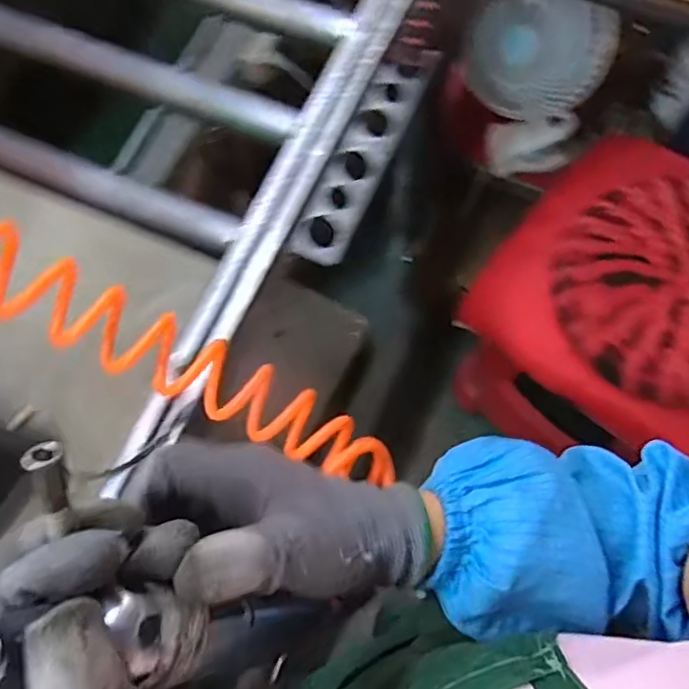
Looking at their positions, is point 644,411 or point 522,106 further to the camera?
point 522,106

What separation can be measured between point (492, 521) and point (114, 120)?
3.891 ft

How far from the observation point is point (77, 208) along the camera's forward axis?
0.65 m

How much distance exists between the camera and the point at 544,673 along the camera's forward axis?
0.23 meters

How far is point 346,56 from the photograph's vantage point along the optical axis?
26.97 inches

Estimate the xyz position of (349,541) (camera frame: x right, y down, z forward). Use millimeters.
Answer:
(2, 87, 265)

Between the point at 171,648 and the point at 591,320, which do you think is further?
the point at 591,320

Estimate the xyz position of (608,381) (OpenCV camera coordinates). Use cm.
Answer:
(31.3, 4.4, 71.7)

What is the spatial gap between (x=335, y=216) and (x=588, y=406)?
0.39m

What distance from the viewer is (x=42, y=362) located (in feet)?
1.91

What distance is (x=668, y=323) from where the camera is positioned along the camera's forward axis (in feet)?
2.33

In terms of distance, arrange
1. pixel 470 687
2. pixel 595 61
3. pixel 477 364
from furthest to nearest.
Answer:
pixel 477 364, pixel 595 61, pixel 470 687

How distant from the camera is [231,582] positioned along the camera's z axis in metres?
0.22

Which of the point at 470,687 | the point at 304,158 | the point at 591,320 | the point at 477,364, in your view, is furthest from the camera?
the point at 477,364

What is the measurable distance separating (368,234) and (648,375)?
0.81 meters

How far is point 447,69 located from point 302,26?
0.42 meters

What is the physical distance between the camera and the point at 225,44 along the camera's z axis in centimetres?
96.0

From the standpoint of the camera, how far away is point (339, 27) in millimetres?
708

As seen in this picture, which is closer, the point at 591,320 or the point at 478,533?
the point at 478,533

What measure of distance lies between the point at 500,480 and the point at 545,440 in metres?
0.77

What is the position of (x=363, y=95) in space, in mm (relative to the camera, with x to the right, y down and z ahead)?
(21, -279, 678)

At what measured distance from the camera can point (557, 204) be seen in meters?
0.82

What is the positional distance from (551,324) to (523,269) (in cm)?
9.5
